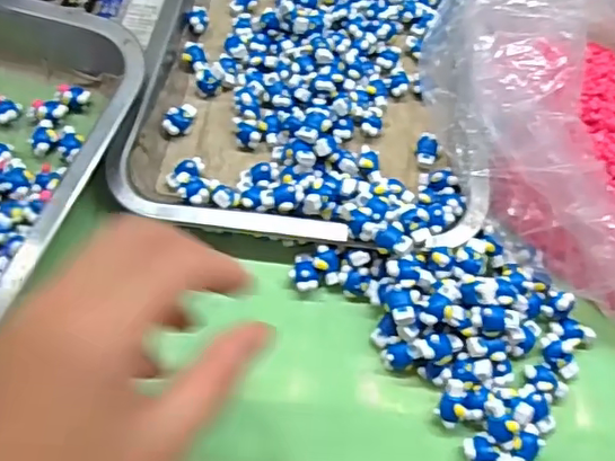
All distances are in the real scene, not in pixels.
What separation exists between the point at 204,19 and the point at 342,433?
0.270 meters

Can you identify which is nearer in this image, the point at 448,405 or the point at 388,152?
the point at 448,405

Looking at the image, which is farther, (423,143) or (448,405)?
(423,143)

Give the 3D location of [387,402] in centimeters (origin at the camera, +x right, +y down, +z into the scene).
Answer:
(4.0, 8.4, 31.2)

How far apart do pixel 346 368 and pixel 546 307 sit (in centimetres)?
10.8

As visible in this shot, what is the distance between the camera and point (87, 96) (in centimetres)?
37.9

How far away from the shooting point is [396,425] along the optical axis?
1.005 feet

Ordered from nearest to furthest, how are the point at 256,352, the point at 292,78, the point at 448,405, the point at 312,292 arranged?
the point at 256,352 < the point at 448,405 < the point at 312,292 < the point at 292,78

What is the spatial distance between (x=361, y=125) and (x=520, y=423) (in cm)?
18.5

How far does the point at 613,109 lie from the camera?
35.7cm

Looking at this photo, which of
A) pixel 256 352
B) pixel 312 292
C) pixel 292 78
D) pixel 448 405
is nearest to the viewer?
pixel 256 352

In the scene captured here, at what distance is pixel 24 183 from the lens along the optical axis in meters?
0.344

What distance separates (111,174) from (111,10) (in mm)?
134

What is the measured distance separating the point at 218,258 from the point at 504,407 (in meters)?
0.154

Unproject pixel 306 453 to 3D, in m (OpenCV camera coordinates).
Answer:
(0.000, 0.102, 0.297)

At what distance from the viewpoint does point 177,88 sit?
0.394 meters

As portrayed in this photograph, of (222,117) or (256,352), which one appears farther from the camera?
(222,117)

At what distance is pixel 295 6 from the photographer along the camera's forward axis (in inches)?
15.42

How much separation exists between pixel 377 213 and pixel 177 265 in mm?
132

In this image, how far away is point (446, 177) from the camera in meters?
0.347

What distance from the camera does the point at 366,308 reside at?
13.21 inches

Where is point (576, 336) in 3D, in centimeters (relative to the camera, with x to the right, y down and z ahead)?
(13.8, 5.4, 31.7)

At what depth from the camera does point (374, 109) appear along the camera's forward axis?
0.379 metres
